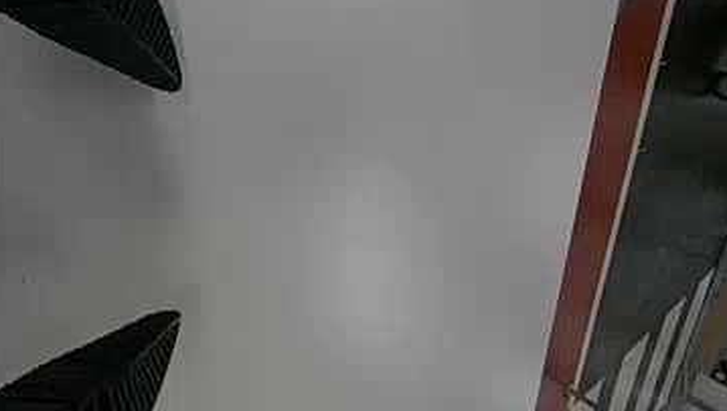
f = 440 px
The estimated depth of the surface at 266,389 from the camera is 27.2cm.
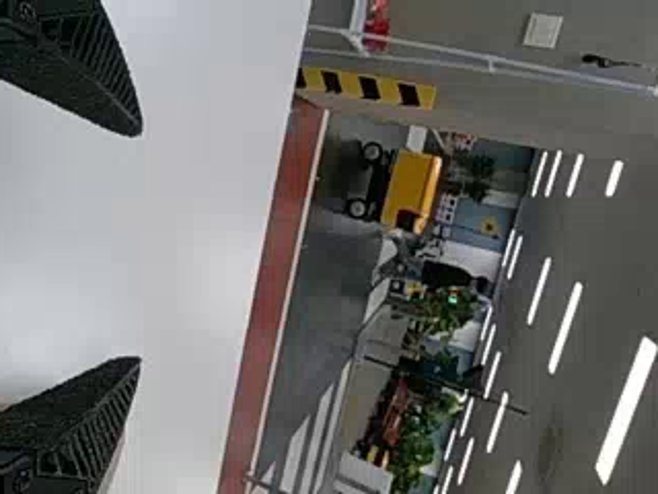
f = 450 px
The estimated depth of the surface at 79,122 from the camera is 29.8cm.
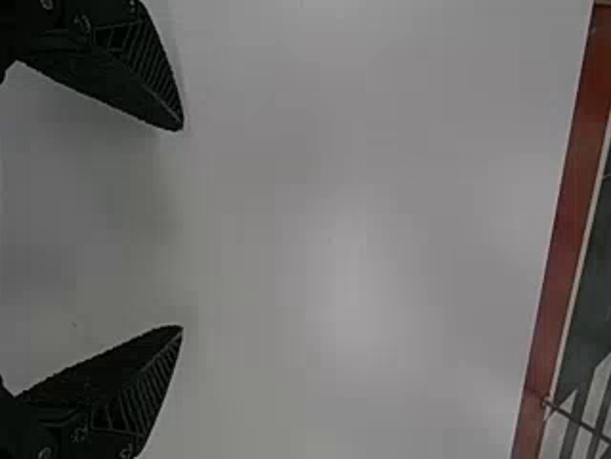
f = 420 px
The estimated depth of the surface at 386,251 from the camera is 30.1cm.
